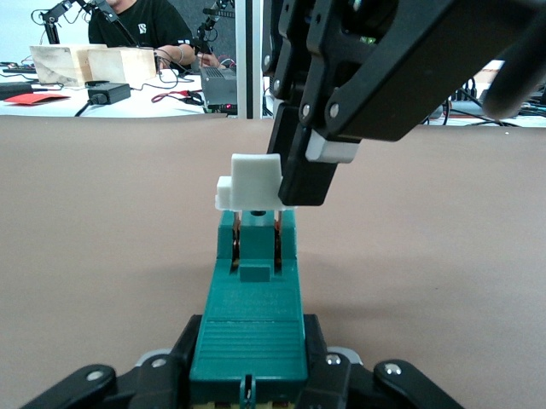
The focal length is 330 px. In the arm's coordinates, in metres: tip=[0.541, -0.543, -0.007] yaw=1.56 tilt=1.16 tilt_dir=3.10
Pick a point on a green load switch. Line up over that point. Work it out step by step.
Green load switch: pixel (250, 329)
Spot straight below the gripper: (254, 333)
Offset right in the picture ~ -0.001 m
Offset up in the picture ~ -0.024 m
Picture right, in the arm's axes = (cos(yaw), sin(yaw)) = (cos(1.56), sin(1.56)) = (0.011, 1.000)
Picture up, in the arm's axes = (-sin(yaw), cos(yaw)) = (-1.000, 0.011)
Move = offset right * picture right + offset up * picture up = -0.001 * (0.011, 1.000) + (-0.024) * (-1.000, 0.011) = (0.024, -0.001) m
Goal = tip + move = (0.541, -0.543) + (0.024, -0.001) = (0.565, -0.544) m
Length of the move = sqrt(0.024**2 + (-0.001)**2) = 0.024 m
Lined up to begin with (within 0.02 m)? 0.024 >= 0.02, so no
